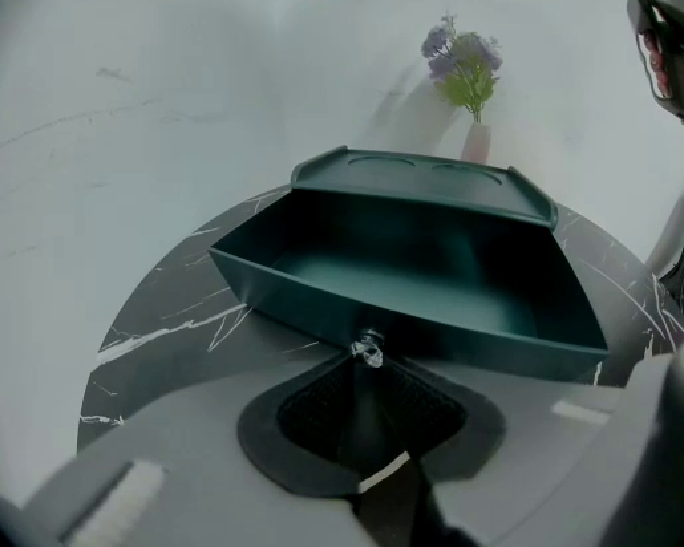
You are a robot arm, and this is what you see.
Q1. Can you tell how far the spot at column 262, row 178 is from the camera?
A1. About 430 millimeters

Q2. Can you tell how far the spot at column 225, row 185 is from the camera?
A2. About 334 millimeters

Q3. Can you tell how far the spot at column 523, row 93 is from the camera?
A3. About 229 millimeters

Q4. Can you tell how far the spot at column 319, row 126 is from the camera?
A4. About 428 millimeters

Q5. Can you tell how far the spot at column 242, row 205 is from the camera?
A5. About 362 millimeters

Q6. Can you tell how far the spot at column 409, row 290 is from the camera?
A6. About 163 millimeters

